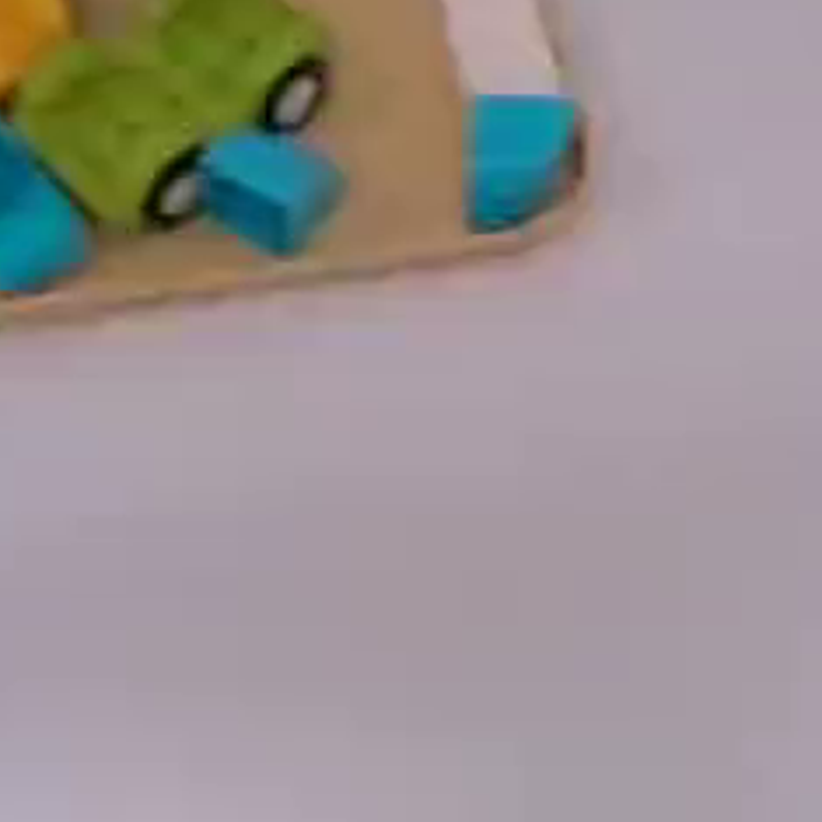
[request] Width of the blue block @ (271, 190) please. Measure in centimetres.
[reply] Approximately 3.8 cm
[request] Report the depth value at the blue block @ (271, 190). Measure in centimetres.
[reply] Approximately 40.0 cm
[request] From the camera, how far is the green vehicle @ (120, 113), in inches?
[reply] Approximately 16.5 in
